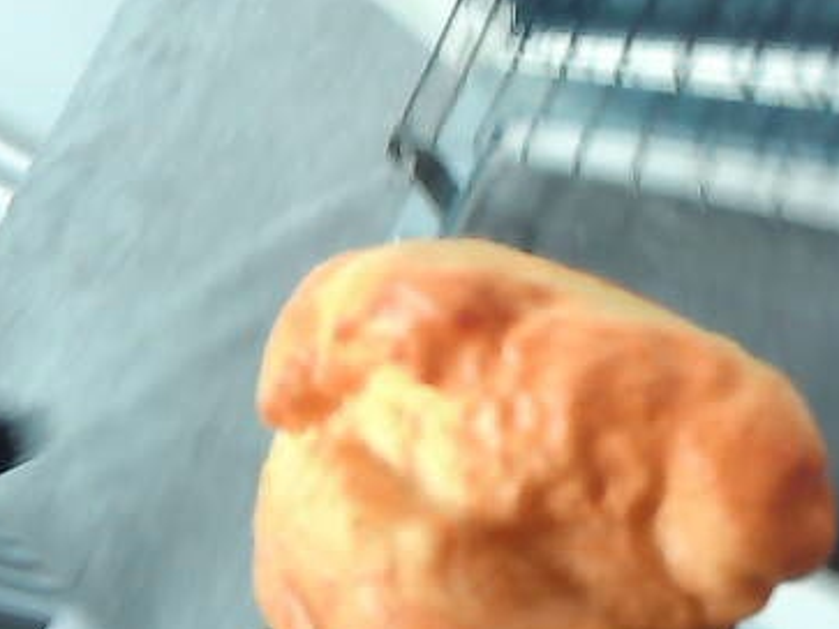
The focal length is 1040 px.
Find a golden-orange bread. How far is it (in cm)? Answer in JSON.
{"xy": [537, 486], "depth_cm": 7.8}
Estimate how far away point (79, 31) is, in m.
1.437
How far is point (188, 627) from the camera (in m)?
0.465
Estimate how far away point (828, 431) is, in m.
0.310
